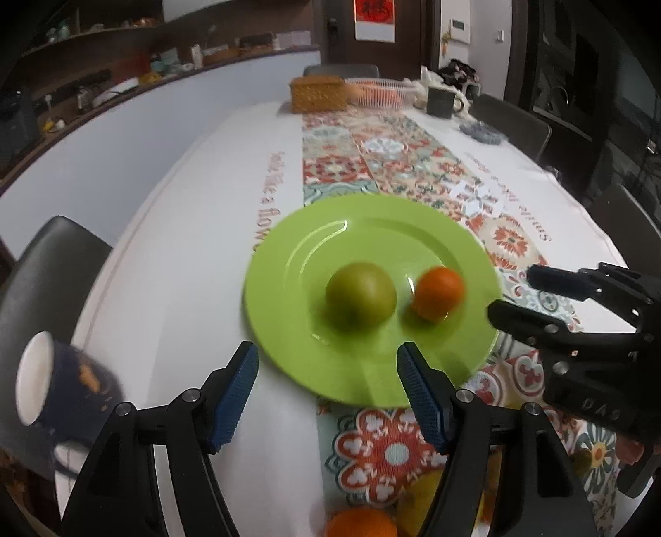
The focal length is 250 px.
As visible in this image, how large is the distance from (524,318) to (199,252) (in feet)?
0.987

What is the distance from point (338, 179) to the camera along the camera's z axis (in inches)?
13.45

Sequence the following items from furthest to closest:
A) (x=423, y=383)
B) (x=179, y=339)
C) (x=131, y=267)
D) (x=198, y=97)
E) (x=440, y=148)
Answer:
(x=198, y=97), (x=440, y=148), (x=131, y=267), (x=179, y=339), (x=423, y=383)

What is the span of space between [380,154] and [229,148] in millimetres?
322

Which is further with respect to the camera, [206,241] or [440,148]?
[440,148]

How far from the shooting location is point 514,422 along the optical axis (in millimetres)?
60

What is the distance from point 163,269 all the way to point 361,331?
227 millimetres

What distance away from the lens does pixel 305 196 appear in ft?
1.033

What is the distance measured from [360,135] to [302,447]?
53.4 cm

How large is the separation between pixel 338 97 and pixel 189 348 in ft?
2.356

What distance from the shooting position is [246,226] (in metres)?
0.284

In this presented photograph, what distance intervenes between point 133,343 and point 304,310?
0.577 feet

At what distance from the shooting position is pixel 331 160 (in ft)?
1.267

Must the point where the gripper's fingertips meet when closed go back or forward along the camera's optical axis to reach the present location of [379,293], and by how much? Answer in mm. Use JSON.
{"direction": "forward", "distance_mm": 31}

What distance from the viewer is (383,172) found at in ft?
1.154

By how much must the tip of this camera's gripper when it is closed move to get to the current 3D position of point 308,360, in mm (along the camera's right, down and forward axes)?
(-13, 18, 33)

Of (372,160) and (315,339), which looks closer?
(315,339)

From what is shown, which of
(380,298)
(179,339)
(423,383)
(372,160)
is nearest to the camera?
(423,383)

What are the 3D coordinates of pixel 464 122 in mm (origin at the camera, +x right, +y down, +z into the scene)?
(384, -446, 537)

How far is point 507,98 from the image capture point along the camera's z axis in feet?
3.494

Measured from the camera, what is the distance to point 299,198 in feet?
1.031

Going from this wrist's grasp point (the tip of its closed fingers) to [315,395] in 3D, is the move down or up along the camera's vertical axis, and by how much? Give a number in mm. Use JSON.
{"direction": "down", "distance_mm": 44}

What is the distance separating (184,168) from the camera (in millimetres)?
432

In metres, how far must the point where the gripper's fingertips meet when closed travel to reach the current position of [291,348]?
0.047

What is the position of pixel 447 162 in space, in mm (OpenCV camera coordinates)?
(216, -215, 387)

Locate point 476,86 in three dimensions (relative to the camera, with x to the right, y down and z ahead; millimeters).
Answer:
(1150, -1506, 1274)

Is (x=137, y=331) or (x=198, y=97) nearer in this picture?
(x=137, y=331)
